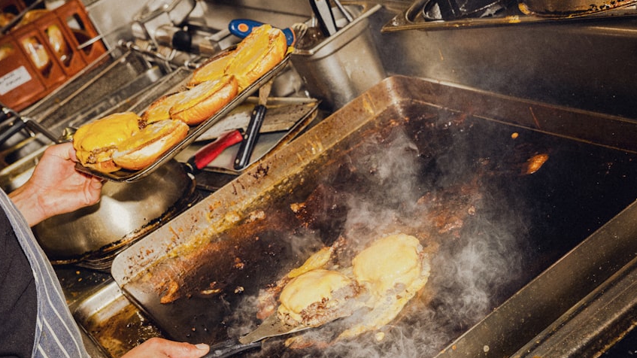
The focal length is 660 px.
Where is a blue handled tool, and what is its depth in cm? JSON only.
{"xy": [251, 25], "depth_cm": 137.5}
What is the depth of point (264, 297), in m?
0.94
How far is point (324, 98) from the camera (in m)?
1.30
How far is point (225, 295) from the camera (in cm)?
97.2
